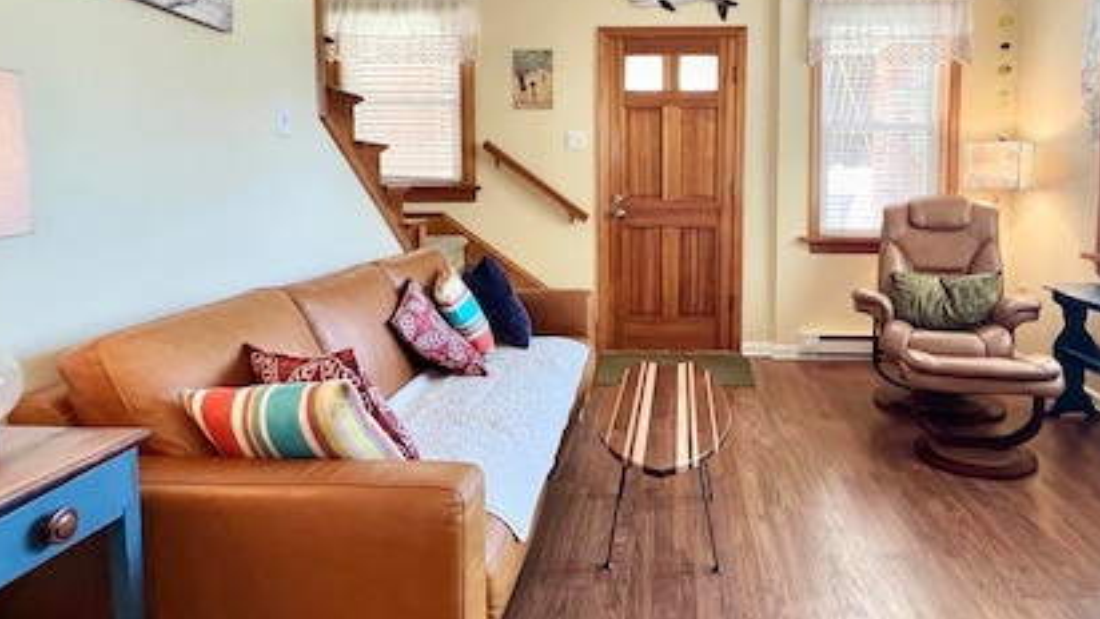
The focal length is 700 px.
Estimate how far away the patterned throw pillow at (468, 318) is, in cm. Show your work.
Edges: (439, 273), (490, 355)
Real size ~ 38.1 cm
Apparent size = sqrt((490 - 439)**2 + (355 - 273)**2) = 97 px
Distance = focal length * real size / apparent size = 700 * 38.1 / 97 = 274.9 cm
